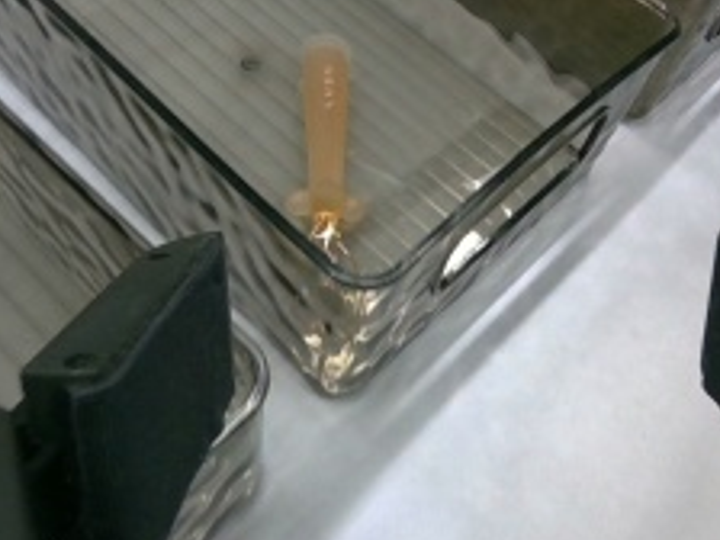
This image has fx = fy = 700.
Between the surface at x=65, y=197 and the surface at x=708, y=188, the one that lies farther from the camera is the surface at x=708, y=188.
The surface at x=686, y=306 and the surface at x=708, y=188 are 6.4 cm apart.
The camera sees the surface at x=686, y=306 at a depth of 25.3 cm.
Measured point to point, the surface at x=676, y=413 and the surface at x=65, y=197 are 19.9 cm apart.
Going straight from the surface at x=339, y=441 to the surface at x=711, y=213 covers 18.0 cm.
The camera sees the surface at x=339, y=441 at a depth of 21.5 cm.
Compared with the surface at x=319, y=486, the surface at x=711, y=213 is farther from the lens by 6.9 cm.
